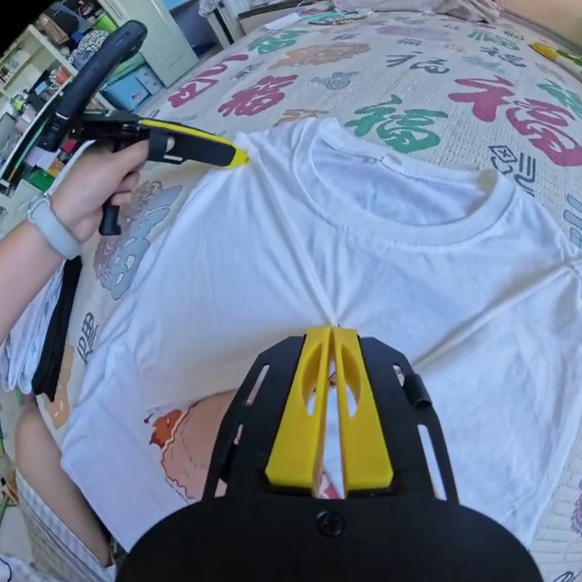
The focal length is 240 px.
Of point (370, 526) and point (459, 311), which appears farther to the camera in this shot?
point (459, 311)

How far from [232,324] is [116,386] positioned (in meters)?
0.22

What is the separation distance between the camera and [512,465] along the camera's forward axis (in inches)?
4.44

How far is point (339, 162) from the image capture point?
0.885 feet

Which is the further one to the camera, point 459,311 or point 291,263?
point 291,263

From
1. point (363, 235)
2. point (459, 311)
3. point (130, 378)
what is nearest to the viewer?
point (459, 311)

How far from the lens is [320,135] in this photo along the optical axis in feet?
0.98

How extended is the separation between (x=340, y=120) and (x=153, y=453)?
49.5 cm

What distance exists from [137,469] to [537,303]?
0.49m

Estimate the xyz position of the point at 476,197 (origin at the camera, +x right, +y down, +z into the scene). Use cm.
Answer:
(18.7, -10.9, 20.2)

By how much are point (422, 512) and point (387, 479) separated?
0.01m

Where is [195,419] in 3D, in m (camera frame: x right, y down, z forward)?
(-0.108, 0.130, 0.229)

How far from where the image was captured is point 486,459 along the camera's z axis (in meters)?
0.12

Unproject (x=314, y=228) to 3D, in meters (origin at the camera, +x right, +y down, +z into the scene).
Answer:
(0.022, -0.065, 0.249)

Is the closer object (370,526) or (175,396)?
(370,526)

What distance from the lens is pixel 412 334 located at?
183mm

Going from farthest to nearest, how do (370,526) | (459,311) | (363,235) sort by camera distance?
(363,235) → (459,311) → (370,526)

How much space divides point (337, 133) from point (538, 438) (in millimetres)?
411

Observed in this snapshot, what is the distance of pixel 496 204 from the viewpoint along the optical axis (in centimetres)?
19.3

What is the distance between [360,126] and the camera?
28.5 centimetres

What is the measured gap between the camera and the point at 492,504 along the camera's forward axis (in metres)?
0.11

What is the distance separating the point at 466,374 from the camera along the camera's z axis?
0.16 m
